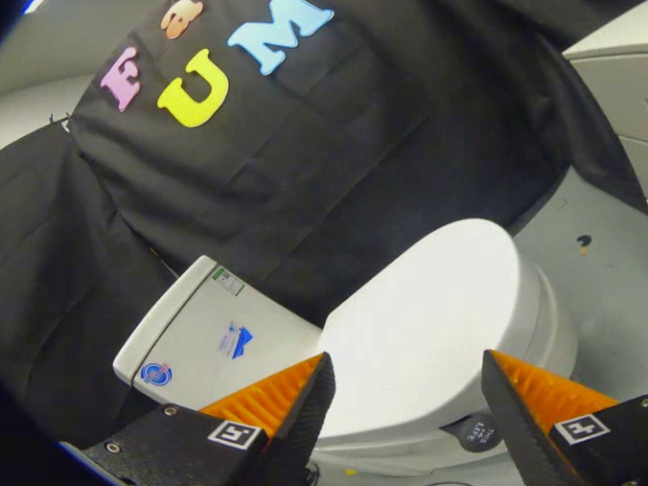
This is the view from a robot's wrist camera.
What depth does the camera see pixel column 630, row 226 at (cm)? 54.1 cm
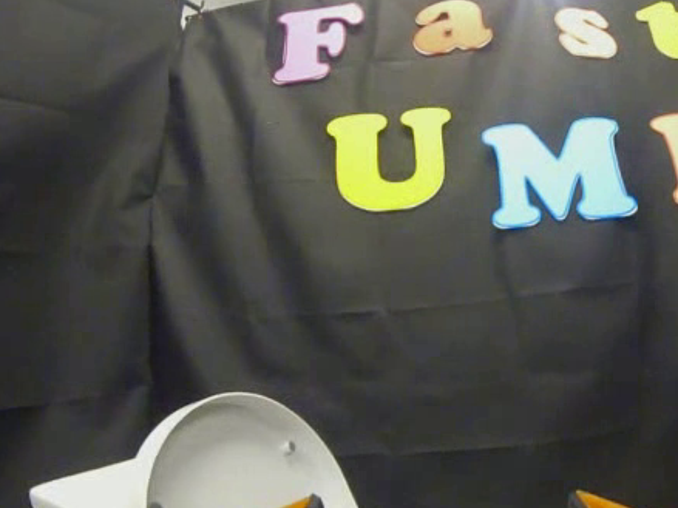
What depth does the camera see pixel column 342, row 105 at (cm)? 140.1 cm
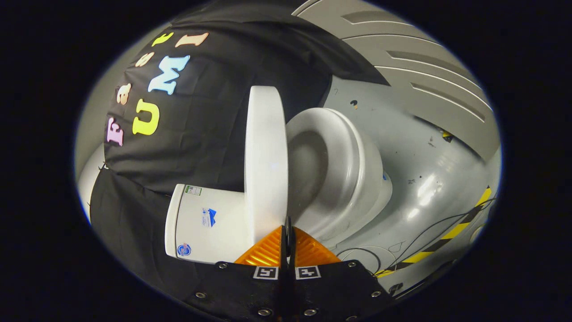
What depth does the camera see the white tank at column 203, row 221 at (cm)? 38.8 cm
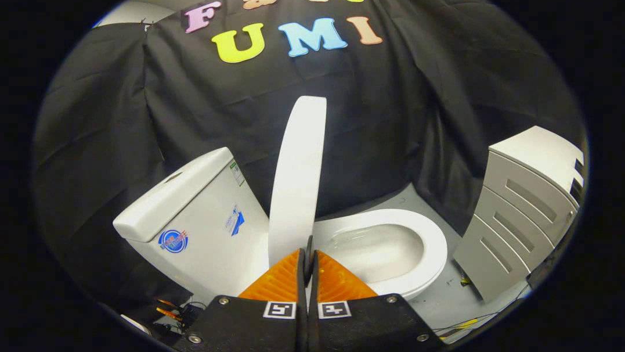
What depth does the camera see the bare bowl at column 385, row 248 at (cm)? 46.3 cm
